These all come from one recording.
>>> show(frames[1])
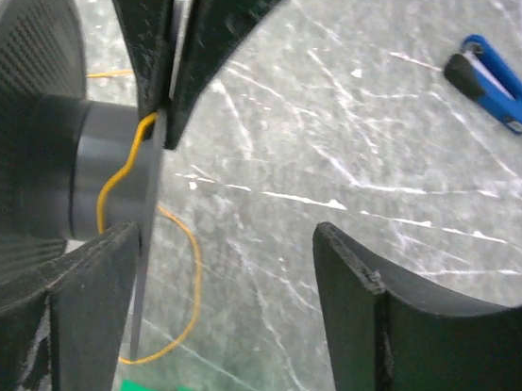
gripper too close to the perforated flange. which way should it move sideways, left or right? right
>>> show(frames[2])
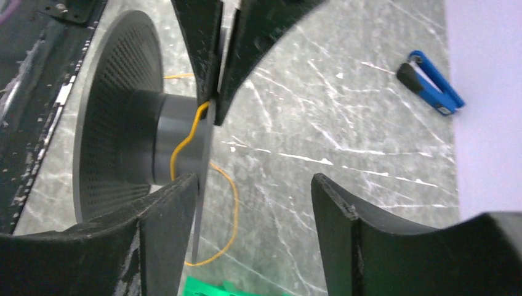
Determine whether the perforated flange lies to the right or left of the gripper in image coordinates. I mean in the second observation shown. left
